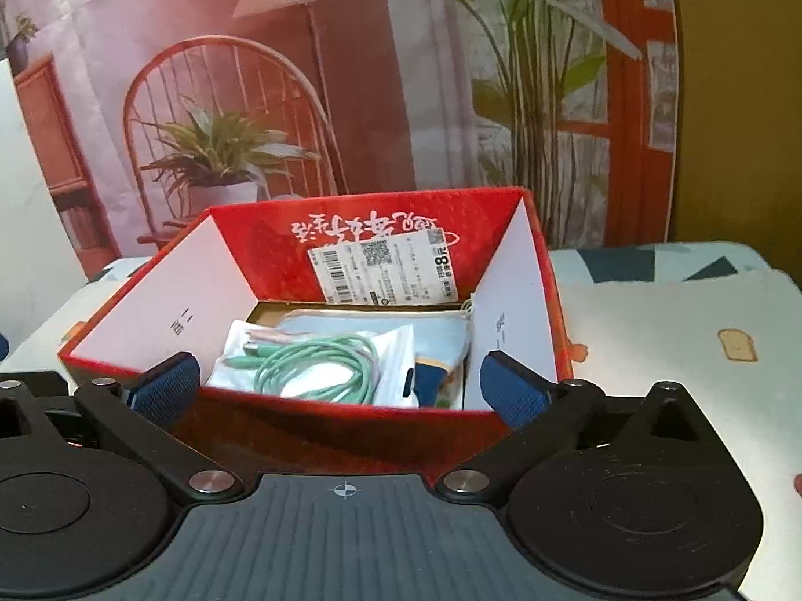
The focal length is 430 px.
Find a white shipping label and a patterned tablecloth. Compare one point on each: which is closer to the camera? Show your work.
White shipping label: at (384, 271), depth ≈ 41.0 cm
Patterned tablecloth: at (680, 312), depth ≈ 33.6 cm
Comparison: 33.6 < 41.0
Closer to the camera: patterned tablecloth
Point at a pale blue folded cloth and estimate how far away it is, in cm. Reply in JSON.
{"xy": [436, 335], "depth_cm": 34.6}
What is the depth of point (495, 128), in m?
0.559
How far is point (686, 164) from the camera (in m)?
0.470
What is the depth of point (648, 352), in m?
0.311
